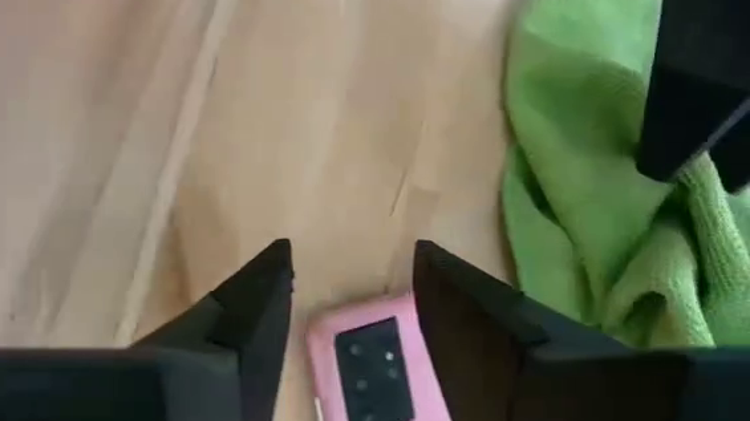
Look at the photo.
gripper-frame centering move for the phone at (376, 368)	Right: 0.9 cm, then down: 6.4 cm.
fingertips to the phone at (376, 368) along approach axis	3.2 cm.
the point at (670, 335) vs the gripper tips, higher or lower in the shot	Lower.
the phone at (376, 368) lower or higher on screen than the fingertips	Lower.
